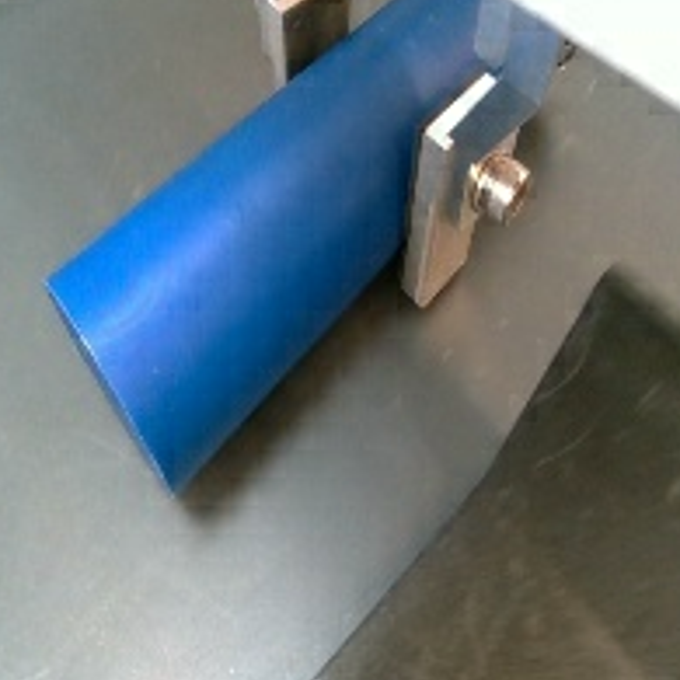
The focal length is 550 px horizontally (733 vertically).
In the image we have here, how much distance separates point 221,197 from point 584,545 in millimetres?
88

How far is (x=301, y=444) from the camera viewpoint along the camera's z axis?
12.7 centimetres

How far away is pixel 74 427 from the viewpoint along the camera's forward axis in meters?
0.131

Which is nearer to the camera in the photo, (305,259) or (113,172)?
(305,259)

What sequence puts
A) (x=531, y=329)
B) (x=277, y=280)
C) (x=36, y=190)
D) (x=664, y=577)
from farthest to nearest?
(x=36, y=190) → (x=531, y=329) → (x=277, y=280) → (x=664, y=577)

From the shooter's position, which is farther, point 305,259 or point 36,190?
point 36,190

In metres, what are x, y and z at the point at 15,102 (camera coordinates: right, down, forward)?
(-0.116, -0.064, 0.189)

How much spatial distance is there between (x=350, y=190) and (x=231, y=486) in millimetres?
57

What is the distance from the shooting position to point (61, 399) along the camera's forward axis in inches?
5.27

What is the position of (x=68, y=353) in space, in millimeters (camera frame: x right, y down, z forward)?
(-71, 3, 140)

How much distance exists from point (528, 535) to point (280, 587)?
5.0 centimetres

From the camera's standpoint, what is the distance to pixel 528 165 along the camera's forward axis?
16.6cm

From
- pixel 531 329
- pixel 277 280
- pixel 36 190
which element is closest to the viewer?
pixel 277 280

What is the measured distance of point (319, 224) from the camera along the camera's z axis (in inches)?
4.72

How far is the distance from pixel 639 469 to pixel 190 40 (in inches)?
7.23

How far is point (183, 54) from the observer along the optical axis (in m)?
0.199

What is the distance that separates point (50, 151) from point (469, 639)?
0.166 m

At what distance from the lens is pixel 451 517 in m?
0.112

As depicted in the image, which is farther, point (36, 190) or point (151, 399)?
point (36, 190)

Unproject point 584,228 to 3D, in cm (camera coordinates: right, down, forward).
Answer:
(6.9, -2.4, 15.3)

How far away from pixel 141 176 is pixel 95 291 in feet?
0.247

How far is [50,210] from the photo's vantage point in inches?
6.46

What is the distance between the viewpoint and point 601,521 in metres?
0.101
